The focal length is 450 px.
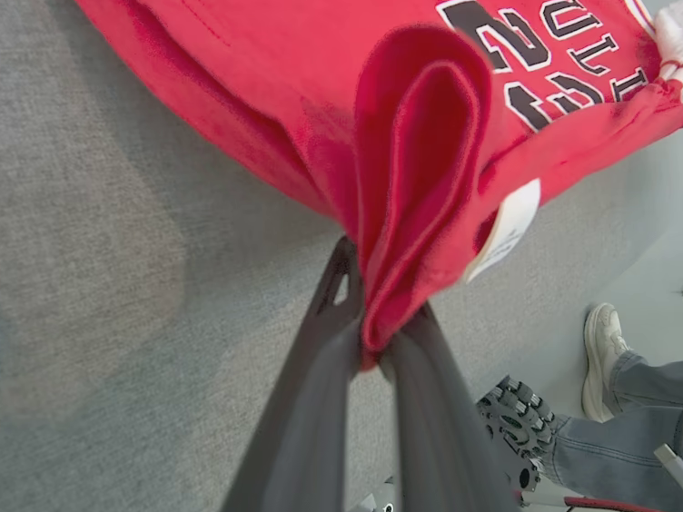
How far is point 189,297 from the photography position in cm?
14.9

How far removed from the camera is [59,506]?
13.1 centimetres

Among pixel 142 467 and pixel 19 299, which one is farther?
pixel 142 467

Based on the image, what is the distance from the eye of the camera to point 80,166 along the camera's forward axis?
5.04 inches

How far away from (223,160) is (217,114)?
19mm

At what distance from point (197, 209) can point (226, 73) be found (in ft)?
0.150

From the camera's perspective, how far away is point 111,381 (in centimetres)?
13.7

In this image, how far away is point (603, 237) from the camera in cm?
36.2

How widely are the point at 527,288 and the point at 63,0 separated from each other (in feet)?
0.907

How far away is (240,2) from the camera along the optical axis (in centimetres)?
15.0

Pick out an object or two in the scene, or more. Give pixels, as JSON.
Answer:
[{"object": "pale shoe", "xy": [603, 356]}]

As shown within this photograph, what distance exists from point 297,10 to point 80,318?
0.130m

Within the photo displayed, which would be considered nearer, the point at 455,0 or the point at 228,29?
the point at 228,29

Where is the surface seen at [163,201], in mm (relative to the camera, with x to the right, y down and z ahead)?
(-57, -18, 143)

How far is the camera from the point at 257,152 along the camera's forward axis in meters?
0.144

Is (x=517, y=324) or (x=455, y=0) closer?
(x=455, y=0)

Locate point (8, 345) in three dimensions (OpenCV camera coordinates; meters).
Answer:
(-0.090, 0.024, 0.120)

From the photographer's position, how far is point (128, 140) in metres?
0.136
